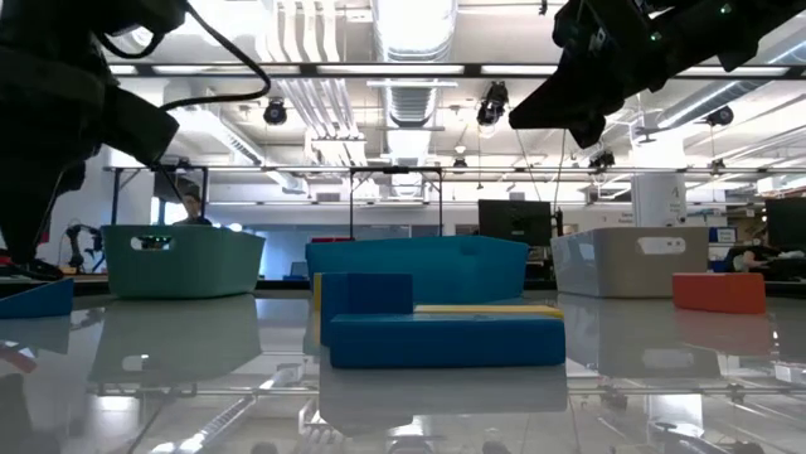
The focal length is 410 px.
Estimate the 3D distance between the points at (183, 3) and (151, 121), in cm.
9.1
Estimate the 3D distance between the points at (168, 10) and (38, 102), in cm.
10.2
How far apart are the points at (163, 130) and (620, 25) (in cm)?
35.9
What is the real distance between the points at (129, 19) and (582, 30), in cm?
38.4
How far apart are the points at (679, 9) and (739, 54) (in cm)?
6.8
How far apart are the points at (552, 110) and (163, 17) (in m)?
0.326
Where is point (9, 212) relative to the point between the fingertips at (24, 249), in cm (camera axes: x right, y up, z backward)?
0.9, 2.4, 2.0
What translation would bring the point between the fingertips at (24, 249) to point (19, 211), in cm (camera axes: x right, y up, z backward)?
1.3, 2.5, 1.7
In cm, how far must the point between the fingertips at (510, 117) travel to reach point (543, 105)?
3.3
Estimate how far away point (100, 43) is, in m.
0.318
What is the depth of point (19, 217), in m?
0.257
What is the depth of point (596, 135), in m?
0.448
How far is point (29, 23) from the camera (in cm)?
28.1
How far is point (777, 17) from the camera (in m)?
0.361
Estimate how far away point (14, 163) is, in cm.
25.5
